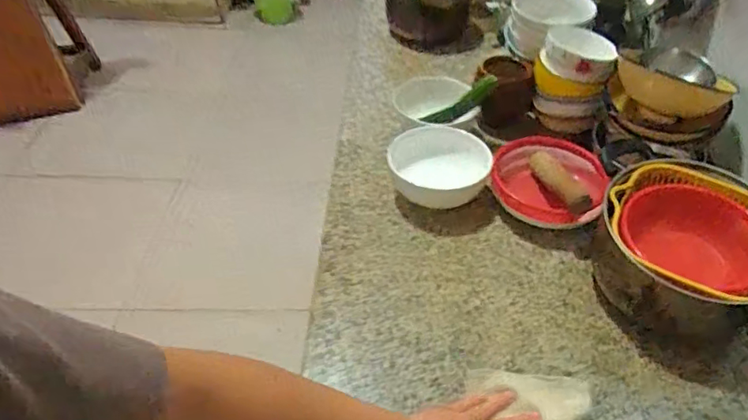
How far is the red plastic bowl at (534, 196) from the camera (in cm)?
82.8
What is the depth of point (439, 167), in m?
0.787
